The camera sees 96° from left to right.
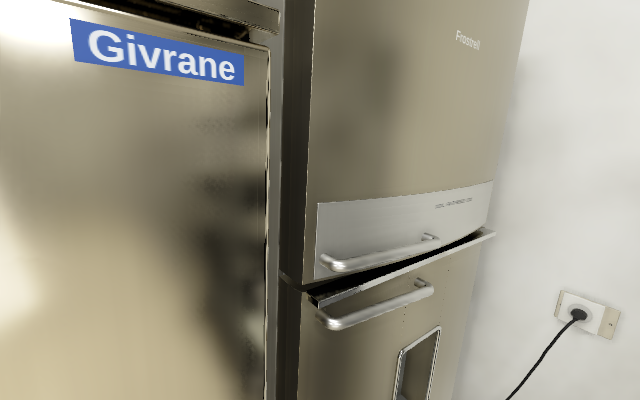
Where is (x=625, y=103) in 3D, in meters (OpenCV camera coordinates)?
(0.714, -0.226, 0.677)

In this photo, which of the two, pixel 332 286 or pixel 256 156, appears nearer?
pixel 256 156

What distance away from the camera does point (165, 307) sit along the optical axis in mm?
245

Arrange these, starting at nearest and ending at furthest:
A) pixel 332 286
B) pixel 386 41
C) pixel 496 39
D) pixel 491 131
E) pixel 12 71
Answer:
1. pixel 12 71
2. pixel 386 41
3. pixel 332 286
4. pixel 496 39
5. pixel 491 131

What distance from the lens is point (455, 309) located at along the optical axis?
0.710m

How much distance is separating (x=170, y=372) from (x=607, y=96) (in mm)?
1021

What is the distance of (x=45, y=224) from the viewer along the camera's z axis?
186 mm

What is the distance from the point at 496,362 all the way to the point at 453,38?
102.0 cm

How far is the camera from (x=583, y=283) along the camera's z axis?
0.769 metres

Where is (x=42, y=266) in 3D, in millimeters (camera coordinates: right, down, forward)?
(-182, 44, 190)

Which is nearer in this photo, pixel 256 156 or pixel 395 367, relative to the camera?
pixel 256 156

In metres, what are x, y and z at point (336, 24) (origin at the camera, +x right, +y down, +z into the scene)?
(0.020, -0.208, 0.343)

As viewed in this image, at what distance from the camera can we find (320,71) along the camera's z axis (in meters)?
0.347

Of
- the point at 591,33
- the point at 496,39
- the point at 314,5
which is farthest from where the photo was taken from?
the point at 591,33

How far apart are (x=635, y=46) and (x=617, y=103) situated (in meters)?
0.123

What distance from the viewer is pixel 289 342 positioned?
446 mm

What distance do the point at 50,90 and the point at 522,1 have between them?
800 mm

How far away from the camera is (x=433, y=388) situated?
72.1 cm

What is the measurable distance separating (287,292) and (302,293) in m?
0.035

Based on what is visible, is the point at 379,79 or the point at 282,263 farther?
the point at 282,263

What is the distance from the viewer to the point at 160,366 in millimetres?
253

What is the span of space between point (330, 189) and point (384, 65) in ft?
0.596

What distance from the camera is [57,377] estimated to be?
20.8 centimetres
